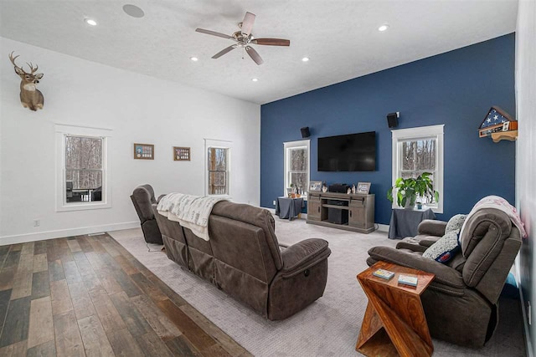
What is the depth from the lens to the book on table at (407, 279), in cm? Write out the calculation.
Edge pixels: (398, 278), (417, 282)
True size across the view ~ 13.2 cm
Apparent size = sqrt((417 - 398)**2 + (282 - 278)**2) = 19 px
Focal length ~ 250 px
Distance from the camera = focal length * true size / apparent size = 250 * 13.2 / 19 = 173.7 cm
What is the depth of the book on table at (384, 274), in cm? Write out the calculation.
Edge pixels: (374, 271), (393, 277)
True size across the view ~ 13.8 cm
Apparent size = sqrt((393 - 374)**2 + (277 - 271)**2) = 20 px
Distance from the camera = focal length * true size / apparent size = 250 * 13.8 / 20 = 172.5 cm
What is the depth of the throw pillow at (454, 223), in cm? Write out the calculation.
Edge pixels: (444, 234), (466, 214)
True size across the view ~ 32.5 cm
Apparent size = sqrt((466 - 444)**2 + (234 - 214)**2) = 30 px
Distance from the camera = focal length * true size / apparent size = 250 * 32.5 / 30 = 270.8 cm
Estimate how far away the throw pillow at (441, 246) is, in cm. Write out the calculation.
Edge pixels: (425, 257), (459, 229)
True size across the view ~ 36.0 cm
Apparent size = sqrt((459 - 425)**2 + (257 - 229)**2) = 44 px
Distance from the camera = focal length * true size / apparent size = 250 * 36.0 / 44 = 204.5 cm
